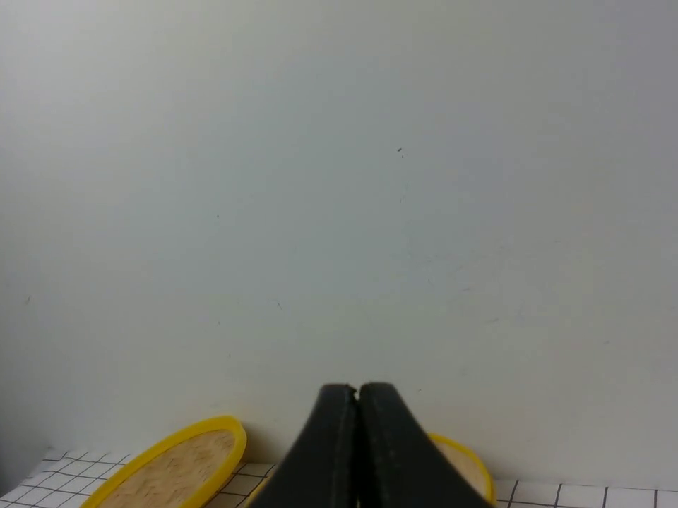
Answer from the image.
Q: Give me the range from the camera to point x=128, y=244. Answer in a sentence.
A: The distance between the lens and point x=128, y=244 is 78.4 cm.
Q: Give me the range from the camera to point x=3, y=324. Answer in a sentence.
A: The distance between the lens and point x=3, y=324 is 91.5 cm.
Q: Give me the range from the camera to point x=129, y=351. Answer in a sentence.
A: The distance between the lens and point x=129, y=351 is 84.3 cm.
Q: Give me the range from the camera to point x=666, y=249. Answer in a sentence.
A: The distance between the lens and point x=666, y=249 is 57.2 cm.
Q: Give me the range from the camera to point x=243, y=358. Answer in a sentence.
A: The distance between the lens and point x=243, y=358 is 77.5 cm.
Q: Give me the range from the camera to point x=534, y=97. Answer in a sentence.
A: The distance between the lens and point x=534, y=97 is 56.1 cm.
